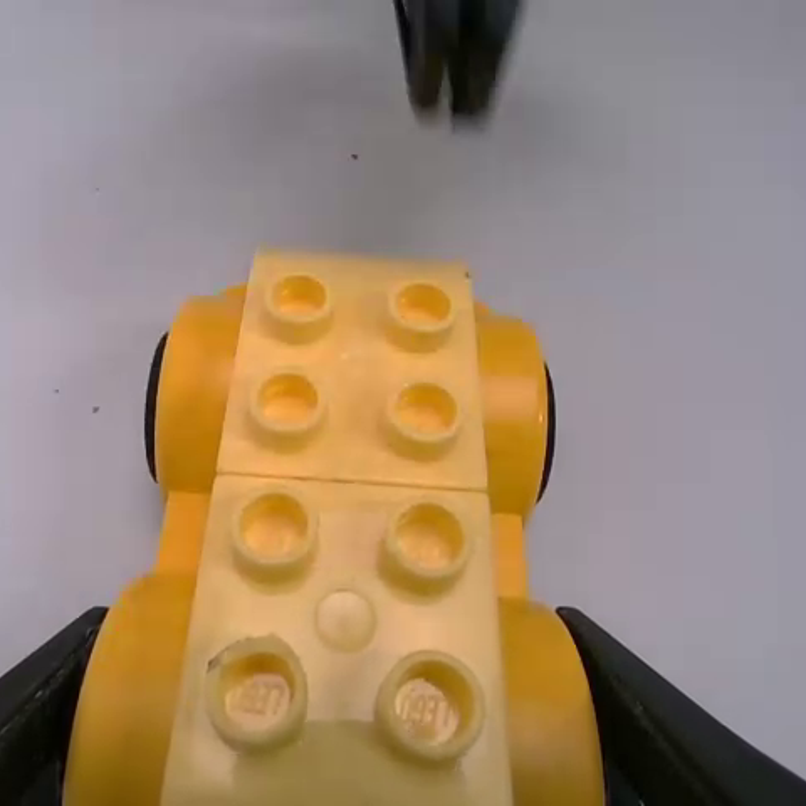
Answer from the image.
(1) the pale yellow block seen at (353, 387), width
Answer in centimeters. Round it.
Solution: 3
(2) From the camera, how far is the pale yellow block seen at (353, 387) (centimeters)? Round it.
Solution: 8
